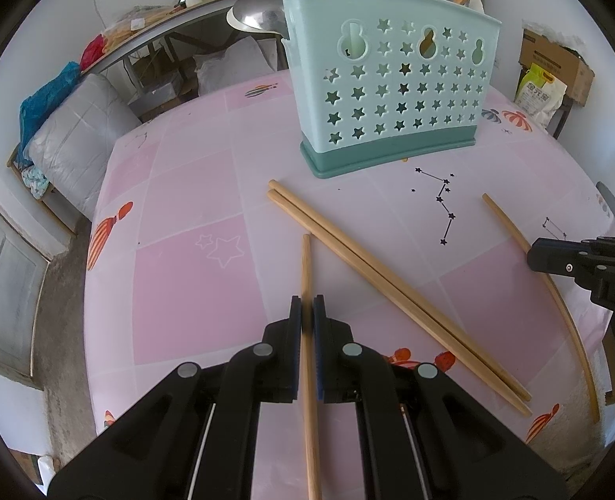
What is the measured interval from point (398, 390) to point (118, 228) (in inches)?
10.17

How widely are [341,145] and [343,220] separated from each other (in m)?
0.058

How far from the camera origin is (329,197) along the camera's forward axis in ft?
0.571

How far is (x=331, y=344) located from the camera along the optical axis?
87mm

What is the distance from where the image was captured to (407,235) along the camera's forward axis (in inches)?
5.91

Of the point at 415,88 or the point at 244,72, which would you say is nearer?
the point at 415,88

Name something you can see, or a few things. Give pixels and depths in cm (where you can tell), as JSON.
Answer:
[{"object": "bag", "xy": [544, 91]}, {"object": "round table", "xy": [188, 292], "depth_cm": 14.4}, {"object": "wooden chopstick", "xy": [307, 269], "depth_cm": 14.3}, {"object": "mint green utensil basket", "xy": [390, 91], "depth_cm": 13.7}]

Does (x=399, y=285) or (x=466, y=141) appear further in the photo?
(x=466, y=141)

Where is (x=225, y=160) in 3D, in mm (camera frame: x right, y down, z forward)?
(-80, -87, 216)

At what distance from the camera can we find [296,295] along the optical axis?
0.411ft

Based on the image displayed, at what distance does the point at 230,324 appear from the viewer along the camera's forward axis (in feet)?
0.430

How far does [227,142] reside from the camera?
9.20 inches

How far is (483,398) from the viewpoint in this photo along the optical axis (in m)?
0.088

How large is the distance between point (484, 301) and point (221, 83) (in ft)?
4.806

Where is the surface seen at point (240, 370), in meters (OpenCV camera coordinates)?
(-0.021, 0.038, 0.068)

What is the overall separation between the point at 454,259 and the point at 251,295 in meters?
0.129

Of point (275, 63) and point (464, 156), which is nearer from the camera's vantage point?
point (464, 156)

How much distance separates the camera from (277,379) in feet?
0.235
